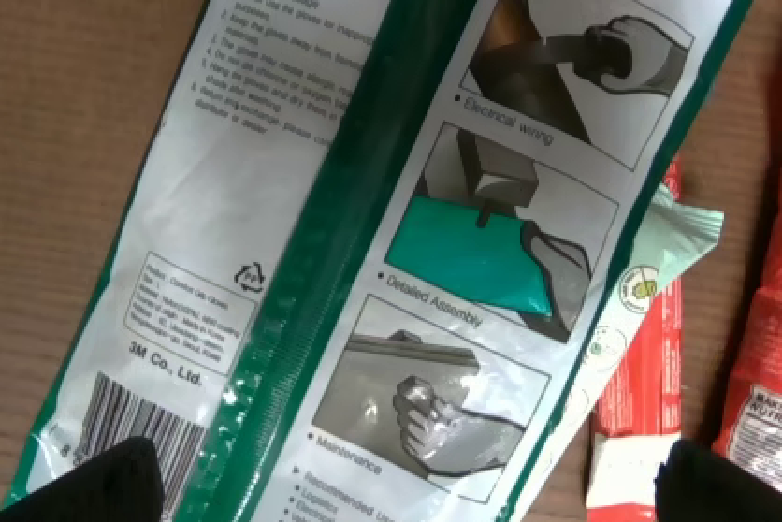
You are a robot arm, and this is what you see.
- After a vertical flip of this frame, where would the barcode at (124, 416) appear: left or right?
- left
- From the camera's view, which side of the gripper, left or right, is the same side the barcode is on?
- left
